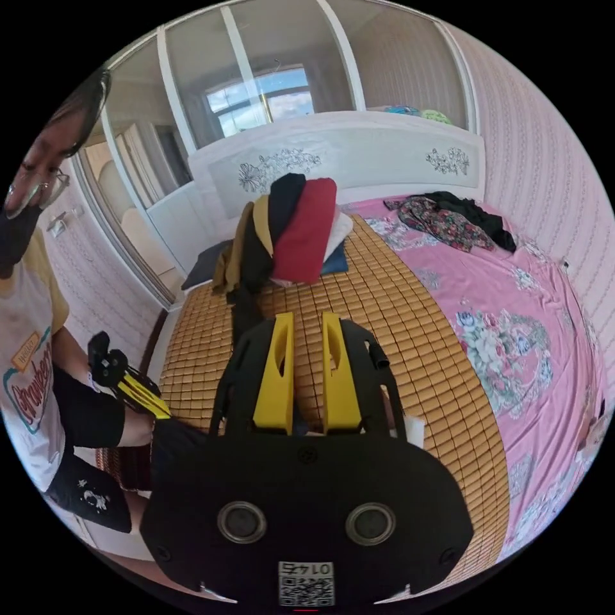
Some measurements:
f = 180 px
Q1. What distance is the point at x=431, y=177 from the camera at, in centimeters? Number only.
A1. 75.4

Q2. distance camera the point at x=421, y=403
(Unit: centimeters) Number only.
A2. 28.6

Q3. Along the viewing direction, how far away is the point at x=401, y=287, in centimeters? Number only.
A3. 47.3

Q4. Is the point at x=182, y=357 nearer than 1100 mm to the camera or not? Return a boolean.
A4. True

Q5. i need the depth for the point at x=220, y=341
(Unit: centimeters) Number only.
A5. 47.8

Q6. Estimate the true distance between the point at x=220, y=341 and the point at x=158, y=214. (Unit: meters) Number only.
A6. 1.142

